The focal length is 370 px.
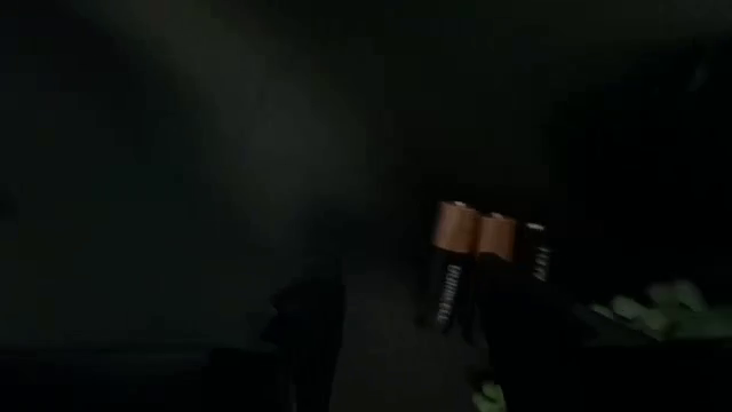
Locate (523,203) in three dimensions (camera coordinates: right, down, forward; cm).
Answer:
(5.9, -0.2, 14.2)

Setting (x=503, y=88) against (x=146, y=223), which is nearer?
(x=503, y=88)

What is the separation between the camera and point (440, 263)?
0.135m

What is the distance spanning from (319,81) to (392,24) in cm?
3.6

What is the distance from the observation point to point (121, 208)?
163 millimetres

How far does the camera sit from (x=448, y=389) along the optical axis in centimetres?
15.2

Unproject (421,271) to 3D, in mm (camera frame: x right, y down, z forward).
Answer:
(21, 26, 149)

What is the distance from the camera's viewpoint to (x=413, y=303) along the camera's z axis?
0.151m

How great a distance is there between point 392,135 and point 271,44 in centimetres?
6.1

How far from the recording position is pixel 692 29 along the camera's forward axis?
0.130 meters

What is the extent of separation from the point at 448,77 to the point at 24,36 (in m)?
0.184

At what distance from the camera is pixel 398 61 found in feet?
0.470

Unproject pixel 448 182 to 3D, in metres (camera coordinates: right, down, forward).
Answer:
(0.031, -0.010, 0.145)

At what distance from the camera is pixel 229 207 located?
0.514 ft

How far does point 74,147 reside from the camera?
16.3cm

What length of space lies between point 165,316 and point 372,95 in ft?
0.433

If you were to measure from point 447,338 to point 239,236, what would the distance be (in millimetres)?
96

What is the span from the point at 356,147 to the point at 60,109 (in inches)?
5.26

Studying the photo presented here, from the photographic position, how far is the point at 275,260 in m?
0.156

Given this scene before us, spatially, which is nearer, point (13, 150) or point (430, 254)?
point (430, 254)

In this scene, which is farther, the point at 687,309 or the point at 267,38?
the point at 267,38
